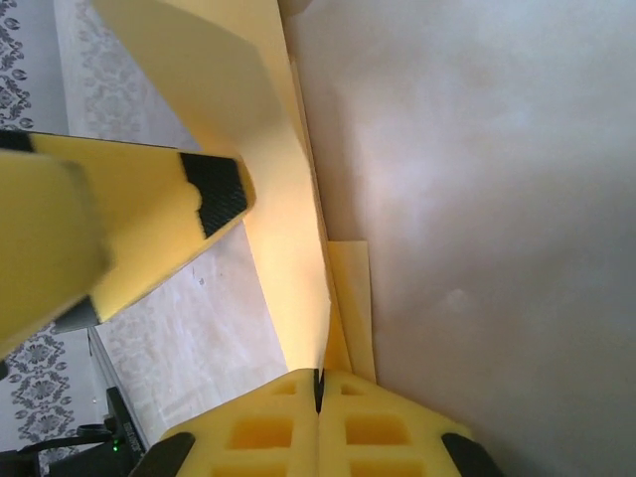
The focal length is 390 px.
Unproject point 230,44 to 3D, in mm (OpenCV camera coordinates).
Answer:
(-21, -48, 93)

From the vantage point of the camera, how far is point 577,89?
0.050 m

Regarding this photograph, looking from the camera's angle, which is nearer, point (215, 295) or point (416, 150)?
point (416, 150)

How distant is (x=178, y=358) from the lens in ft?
0.703

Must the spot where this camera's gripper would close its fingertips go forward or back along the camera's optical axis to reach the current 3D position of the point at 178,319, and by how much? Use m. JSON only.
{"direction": "forward", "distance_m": 0.112}

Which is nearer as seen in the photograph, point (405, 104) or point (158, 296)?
point (405, 104)

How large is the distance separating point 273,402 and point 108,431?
0.394m

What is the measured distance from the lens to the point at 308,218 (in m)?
0.092

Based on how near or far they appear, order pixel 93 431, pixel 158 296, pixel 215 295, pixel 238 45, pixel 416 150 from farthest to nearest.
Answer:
1. pixel 93 431
2. pixel 158 296
3. pixel 215 295
4. pixel 238 45
5. pixel 416 150

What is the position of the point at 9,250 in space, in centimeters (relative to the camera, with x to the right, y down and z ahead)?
(-3.1, 0.1, 3.9)

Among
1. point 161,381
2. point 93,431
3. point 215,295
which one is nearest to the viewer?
point 215,295

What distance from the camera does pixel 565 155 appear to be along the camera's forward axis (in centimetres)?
5.2

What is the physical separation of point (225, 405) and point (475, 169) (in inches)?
2.42

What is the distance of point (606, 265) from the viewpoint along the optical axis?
0.050 meters

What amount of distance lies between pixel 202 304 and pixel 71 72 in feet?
1.239

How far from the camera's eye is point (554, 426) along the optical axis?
0.057 meters

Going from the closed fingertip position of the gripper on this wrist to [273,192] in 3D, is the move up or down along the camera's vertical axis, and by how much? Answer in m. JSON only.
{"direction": "up", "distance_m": 0.048}

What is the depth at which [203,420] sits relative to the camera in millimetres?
69

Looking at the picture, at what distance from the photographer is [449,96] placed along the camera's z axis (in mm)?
64

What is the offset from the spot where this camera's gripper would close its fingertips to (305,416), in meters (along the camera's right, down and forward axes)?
(-0.003, -0.004, -0.024)

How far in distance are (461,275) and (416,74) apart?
0.036 metres

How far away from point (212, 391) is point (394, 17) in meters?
0.163

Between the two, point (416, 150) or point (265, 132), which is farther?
point (265, 132)

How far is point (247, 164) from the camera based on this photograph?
104 mm

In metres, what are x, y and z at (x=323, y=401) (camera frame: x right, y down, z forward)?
(0.001, 0.030, 0.074)

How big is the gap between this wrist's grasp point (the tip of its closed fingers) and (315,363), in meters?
0.007

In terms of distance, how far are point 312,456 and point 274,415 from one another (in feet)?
0.044
